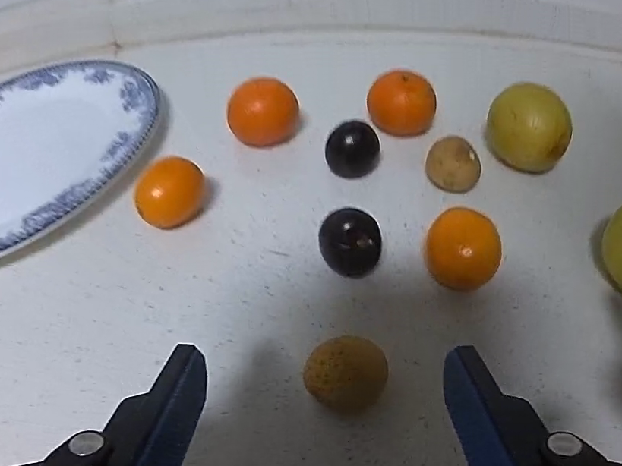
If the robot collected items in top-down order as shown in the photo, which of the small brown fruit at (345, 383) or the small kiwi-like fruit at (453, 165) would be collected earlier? The small kiwi-like fruit.
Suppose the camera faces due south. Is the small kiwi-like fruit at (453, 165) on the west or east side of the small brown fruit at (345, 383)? West.
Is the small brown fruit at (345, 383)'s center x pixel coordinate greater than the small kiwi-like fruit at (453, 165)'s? No.
